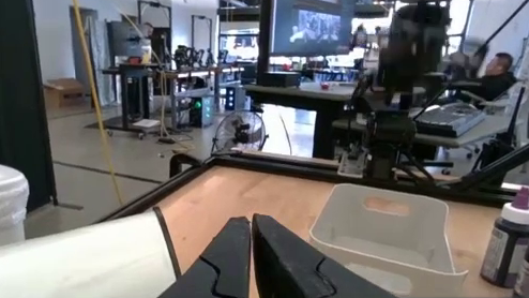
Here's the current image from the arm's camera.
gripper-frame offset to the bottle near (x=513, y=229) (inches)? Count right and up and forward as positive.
13, -6, 9
